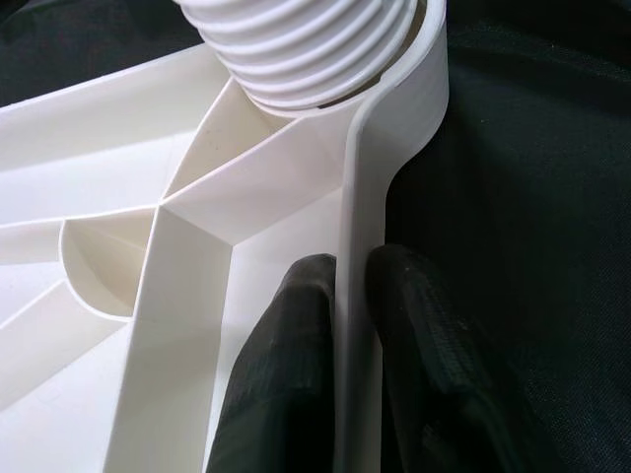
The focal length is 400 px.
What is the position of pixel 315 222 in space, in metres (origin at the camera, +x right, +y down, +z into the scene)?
(-0.002, -0.005, 0.134)

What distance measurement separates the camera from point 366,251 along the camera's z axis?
9.1cm

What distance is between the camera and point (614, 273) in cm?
9.3

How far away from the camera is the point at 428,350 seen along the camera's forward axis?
0.06 m

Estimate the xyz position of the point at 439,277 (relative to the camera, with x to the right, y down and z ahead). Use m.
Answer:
(0.023, 0.008, 0.076)

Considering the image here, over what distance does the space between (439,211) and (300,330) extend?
0.224ft

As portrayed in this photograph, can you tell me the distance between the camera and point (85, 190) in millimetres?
196

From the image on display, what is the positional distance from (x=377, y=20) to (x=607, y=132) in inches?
2.74

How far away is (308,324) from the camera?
67 millimetres

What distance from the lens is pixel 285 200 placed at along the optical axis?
0.435 feet

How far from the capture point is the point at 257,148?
109 millimetres

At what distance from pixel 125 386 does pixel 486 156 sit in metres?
0.12

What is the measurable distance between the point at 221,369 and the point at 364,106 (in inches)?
3.62

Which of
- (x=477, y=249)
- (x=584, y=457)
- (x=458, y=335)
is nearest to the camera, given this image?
(x=458, y=335)

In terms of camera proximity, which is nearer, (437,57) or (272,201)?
(437,57)

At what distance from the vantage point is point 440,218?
0.381ft

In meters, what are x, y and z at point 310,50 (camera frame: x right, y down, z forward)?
(-0.002, -0.042, 0.089)

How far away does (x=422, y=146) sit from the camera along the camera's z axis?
0.12 metres

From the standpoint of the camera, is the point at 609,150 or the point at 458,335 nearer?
the point at 458,335

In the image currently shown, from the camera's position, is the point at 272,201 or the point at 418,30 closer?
the point at 418,30

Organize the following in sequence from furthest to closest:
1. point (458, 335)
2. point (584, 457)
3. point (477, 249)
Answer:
point (477, 249)
point (584, 457)
point (458, 335)

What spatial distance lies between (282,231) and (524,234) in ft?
0.25

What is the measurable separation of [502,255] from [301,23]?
7.6 centimetres
